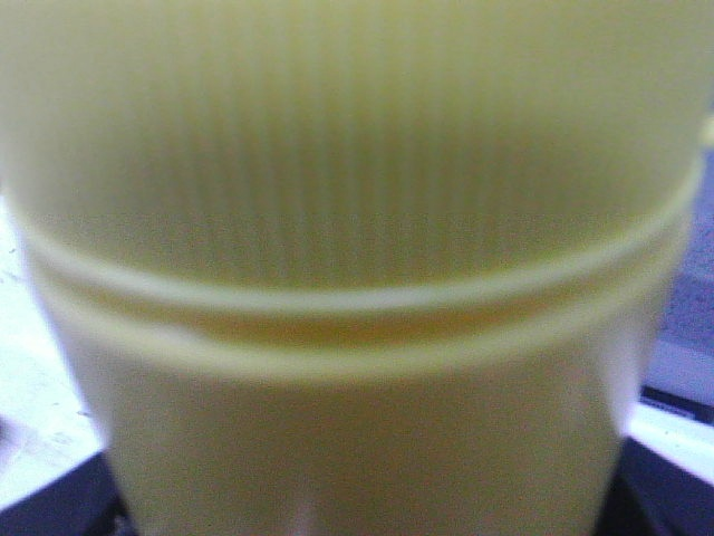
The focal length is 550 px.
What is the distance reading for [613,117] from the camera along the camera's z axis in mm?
174

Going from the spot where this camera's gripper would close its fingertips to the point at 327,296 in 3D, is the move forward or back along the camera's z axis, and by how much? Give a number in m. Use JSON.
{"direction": "forward", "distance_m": 0.044}

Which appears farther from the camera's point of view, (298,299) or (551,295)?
(551,295)

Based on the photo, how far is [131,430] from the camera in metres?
0.08

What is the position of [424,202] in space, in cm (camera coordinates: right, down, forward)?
(2.2, -1.6, 16.9)

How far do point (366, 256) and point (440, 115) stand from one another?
0.156 ft

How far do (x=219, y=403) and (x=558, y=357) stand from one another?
9.8 centimetres

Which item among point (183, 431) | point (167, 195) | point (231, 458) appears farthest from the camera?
point (167, 195)

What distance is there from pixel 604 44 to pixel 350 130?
7.5 centimetres

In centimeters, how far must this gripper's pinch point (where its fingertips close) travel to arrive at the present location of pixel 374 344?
4.3

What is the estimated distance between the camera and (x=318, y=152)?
15.5 cm

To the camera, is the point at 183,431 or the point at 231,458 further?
the point at 183,431

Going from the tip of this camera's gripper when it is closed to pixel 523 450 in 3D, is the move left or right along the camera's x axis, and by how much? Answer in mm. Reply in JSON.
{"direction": "right", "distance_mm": 21}

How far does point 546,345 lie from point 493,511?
0.10 m

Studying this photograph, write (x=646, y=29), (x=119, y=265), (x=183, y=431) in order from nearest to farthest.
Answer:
(x=183, y=431) < (x=646, y=29) < (x=119, y=265)

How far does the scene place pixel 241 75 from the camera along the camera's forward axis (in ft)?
0.50

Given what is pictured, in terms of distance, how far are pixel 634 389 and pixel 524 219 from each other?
0.214 feet

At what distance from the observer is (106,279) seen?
0.655 feet

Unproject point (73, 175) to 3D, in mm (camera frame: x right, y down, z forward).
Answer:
(-93, -26, 184)

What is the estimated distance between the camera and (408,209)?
0.17m

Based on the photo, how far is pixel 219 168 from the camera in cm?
16.5

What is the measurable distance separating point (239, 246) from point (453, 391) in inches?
3.54

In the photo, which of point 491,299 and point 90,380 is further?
point 491,299

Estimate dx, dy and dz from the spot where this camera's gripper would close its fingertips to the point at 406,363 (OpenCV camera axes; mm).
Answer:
(13, 1, 49)

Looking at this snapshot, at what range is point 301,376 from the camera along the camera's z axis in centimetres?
11.2

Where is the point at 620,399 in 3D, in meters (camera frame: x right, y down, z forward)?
(0.069, 0.037, 0.143)

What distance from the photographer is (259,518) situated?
0.07 meters
